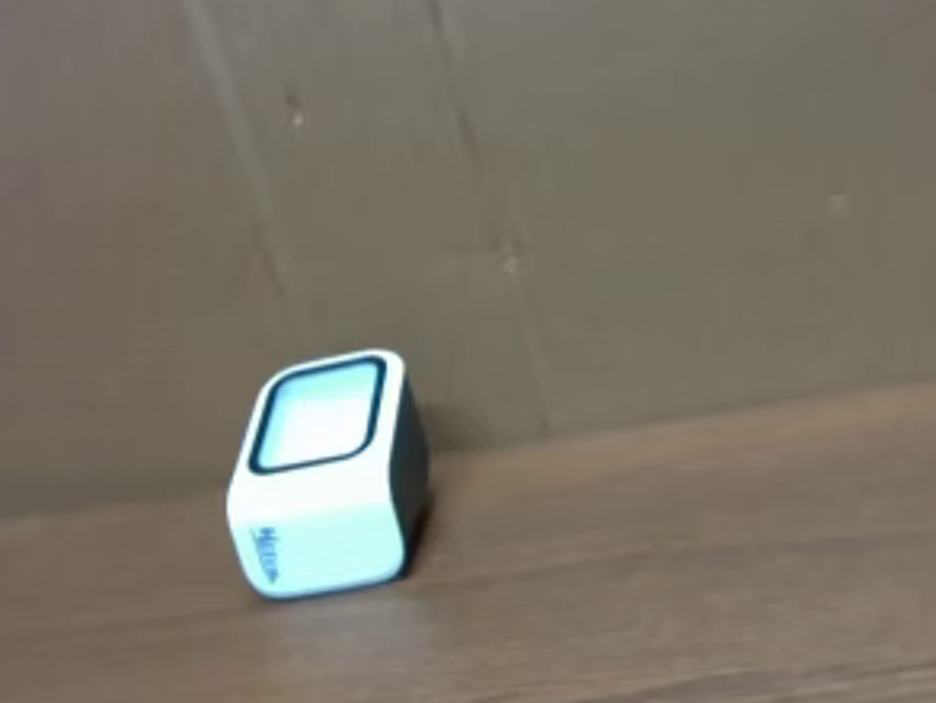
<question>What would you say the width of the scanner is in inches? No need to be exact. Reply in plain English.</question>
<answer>The physical width of the scanner comes out to 4 inches.</answer>
